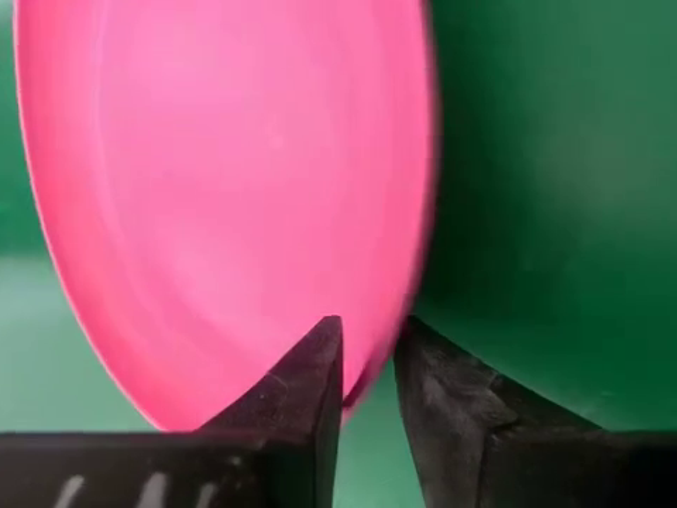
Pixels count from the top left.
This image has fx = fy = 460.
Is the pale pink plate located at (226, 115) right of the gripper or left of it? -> Left
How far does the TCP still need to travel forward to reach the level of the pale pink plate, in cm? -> Roughly 5.6 cm
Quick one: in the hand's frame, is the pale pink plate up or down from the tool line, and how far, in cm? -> 4.8 cm up
